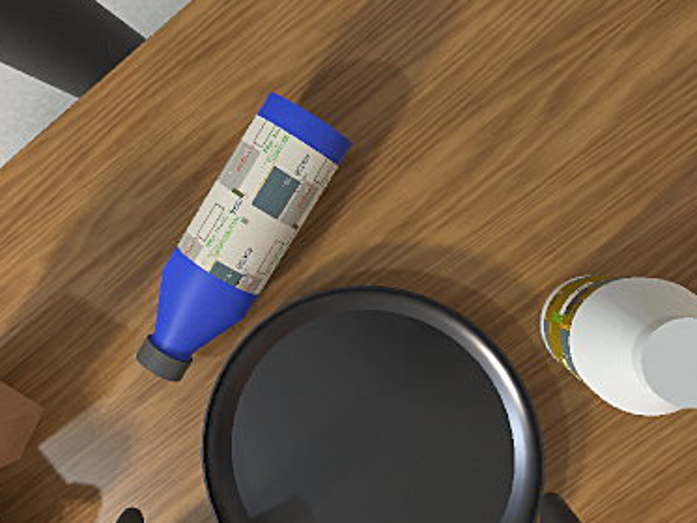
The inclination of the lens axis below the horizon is 82 deg.
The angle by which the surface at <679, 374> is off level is 0 deg.
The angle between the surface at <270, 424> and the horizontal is 0 deg.
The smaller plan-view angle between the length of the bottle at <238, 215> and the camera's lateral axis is 57 deg.
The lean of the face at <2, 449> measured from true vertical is 0 deg.
